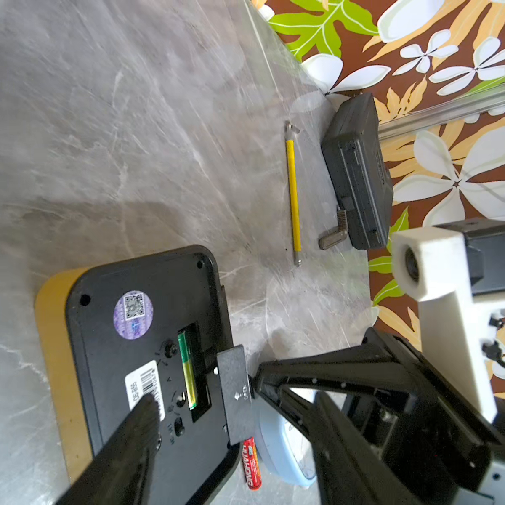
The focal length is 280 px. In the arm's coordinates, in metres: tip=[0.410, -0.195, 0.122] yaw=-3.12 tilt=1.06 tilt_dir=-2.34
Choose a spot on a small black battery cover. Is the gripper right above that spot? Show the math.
Small black battery cover: pixel (236, 393)
Spot straight below the gripper: (117, 378)
Offset right in the picture ≈ 0.061 m
Offset up in the picture ≈ -0.014 m
Picture right, in the arm's axes = (cos(yaw), sin(yaw)) = (cos(-3.12), sin(-3.12)) = (-1.000, -0.022)
Picture up, in the arm's axes = (-sin(yaw), cos(yaw)) = (0.022, -1.000)
Move = offset right × picture right + offset up × picture up = 0.061 × (-1.000, -0.022) + (-0.014) × (0.022, -1.000) = (-0.061, 0.013) m
Goal = tip + move = (0.410, -0.195) + (-0.061, 0.013) = (0.349, -0.182) m
Length of the move = √((-0.061)² + 0.013²) = 0.062 m
Lined up (within 0.02 m)? 0.062 ≥ 0.02, so no
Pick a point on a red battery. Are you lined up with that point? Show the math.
Red battery: pixel (251, 466)
Spot straight below the gripper: (117, 378)
Offset right in the picture ≈ 0.155 m
Offset up in the picture ≈ -0.100 m
Picture right, in the arm's axes = (cos(yaw), sin(yaw)) = (cos(-3.12), sin(-3.12)) = (-1.000, -0.022)
Picture up, in the arm's axes = (-sin(yaw), cos(yaw)) = (0.022, -1.000)
Move = offset right × picture right + offset up × picture up = 0.155 × (-1.000, -0.022) + (-0.100) × (0.022, -1.000) = (-0.157, 0.097) m
Goal = tip + move = (0.410, -0.195) + (-0.157, 0.097) = (0.253, -0.098) m
Length of the move = √((-0.157)² + 0.097²) = 0.185 m
Lined up (within 0.02 m)? 0.185 ≥ 0.02, so no
